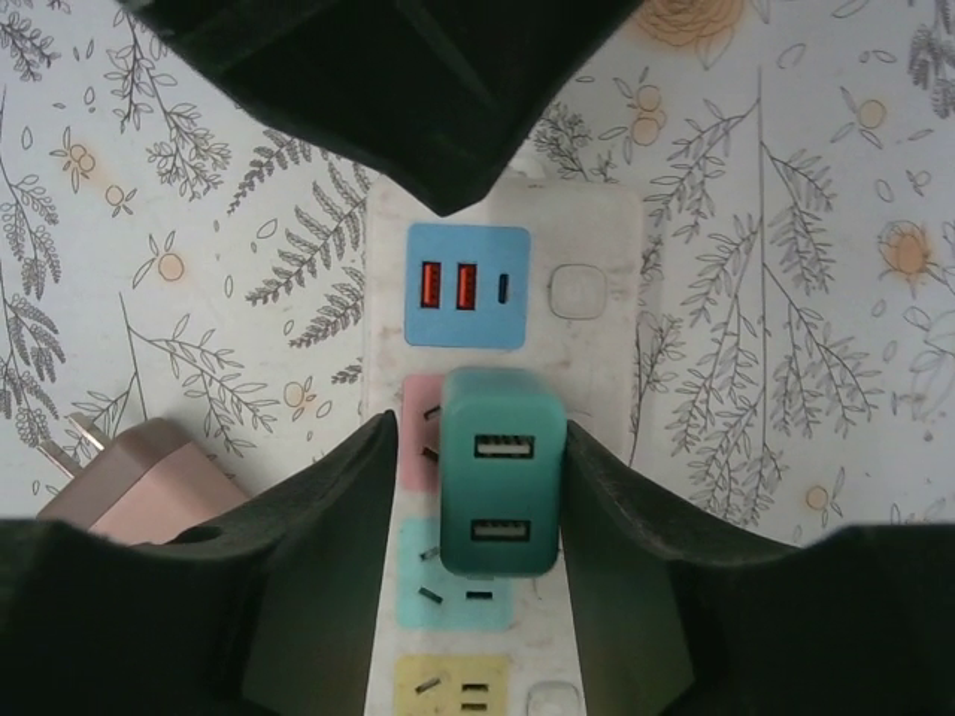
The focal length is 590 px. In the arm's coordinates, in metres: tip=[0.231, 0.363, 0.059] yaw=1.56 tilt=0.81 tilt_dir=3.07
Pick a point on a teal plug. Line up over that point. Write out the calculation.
Teal plug: at (503, 478)
Going straight down, the gripper lands at: (473, 431)
Error right in the image: about 0.005 m
Error up in the image: about -0.004 m
Image right, in the arm's axes = (cos(yaw), sin(yaw)) = (cos(1.56), sin(1.56)) = (0.011, 1.000)
Image up, in the arm's axes = (-sin(yaw), cos(yaw)) = (-1.000, 0.011)
Move = error right * image right + error up * image up = 0.005 * (0.011, 1.000) + (-0.004) * (-1.000, 0.011) = (0.004, 0.005) m
New position = tip + move = (0.231, 0.363) + (0.004, 0.005) = (0.235, 0.368) m
Distance to move = sqrt(0.004^2 + 0.005^2) = 0.006 m
Lined up before moving (within 0.02 m)? 0.006 < 0.02, so yes
